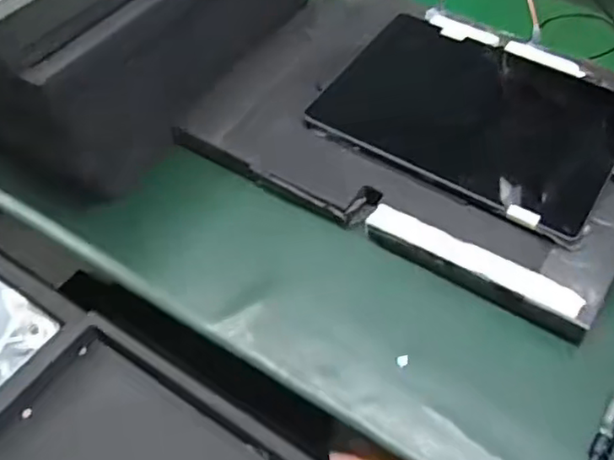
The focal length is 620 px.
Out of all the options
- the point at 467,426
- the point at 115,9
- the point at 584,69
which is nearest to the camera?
the point at 467,426

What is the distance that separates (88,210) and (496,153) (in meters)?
0.35

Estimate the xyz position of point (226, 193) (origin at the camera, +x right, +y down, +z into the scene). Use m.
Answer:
(-0.063, -0.032, 0.534)

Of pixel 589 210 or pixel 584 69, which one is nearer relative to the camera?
pixel 589 210

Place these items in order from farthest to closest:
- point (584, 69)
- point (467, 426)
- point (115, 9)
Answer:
point (584, 69), point (115, 9), point (467, 426)

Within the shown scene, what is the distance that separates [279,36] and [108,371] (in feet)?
1.15

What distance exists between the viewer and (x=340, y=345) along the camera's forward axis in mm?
456

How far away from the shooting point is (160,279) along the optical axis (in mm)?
519

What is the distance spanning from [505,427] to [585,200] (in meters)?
0.18

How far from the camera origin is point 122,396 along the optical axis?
0.61 m

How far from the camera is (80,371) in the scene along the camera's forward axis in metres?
0.60

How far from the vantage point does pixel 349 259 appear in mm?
484

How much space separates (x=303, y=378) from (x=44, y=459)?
276mm

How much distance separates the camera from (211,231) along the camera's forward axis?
525mm

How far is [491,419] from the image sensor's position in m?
0.42

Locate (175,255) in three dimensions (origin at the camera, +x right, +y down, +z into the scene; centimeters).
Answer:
(-10.0, 1.9, 52.4)

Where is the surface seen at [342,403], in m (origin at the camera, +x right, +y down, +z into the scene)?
(0.028, 0.120, 0.444)

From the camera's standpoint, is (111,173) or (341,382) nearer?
(341,382)

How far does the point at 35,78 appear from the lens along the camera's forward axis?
1.466 feet

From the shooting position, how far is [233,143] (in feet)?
1.79

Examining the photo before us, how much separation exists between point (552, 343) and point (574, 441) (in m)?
0.07

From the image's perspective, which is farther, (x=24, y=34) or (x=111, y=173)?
(x=111, y=173)

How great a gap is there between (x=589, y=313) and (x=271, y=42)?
0.39m
